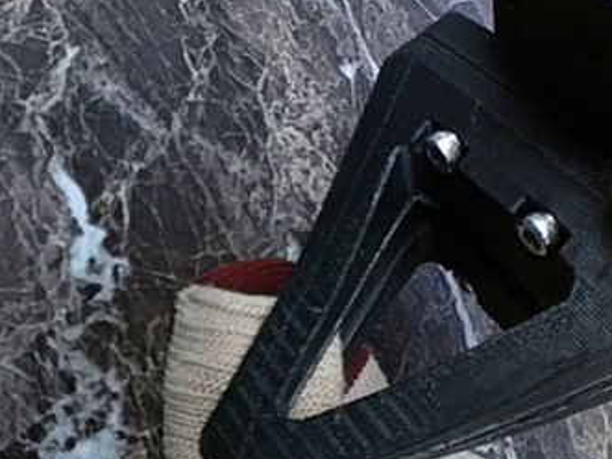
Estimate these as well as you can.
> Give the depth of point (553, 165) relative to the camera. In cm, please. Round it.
About 9 centimetres
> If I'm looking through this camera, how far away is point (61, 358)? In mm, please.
About 110 millimetres
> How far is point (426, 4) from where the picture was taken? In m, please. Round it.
About 0.27 metres
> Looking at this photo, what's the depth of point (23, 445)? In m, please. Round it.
About 0.10 metres
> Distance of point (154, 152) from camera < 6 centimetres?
Nope
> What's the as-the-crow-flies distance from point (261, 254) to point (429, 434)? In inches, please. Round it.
About 3 inches
